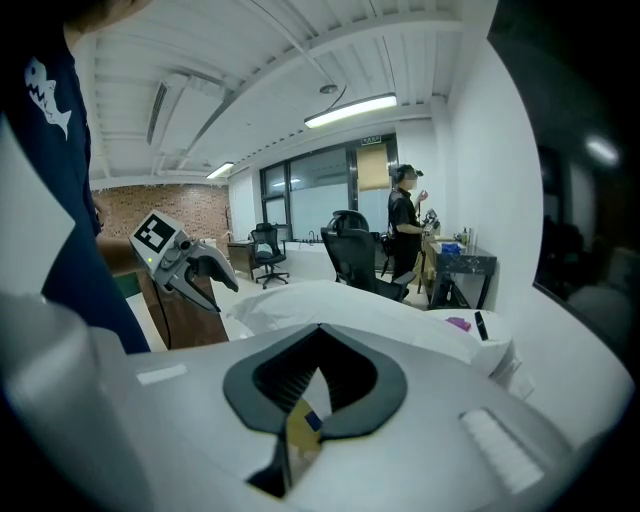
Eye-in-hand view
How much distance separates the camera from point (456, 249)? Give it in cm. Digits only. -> 96.0
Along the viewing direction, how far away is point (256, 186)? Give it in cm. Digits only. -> 379.5
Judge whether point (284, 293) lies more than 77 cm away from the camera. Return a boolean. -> False
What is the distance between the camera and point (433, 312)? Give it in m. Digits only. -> 0.893
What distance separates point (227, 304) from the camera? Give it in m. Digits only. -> 1.985
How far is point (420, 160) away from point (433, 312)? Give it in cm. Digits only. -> 217.0
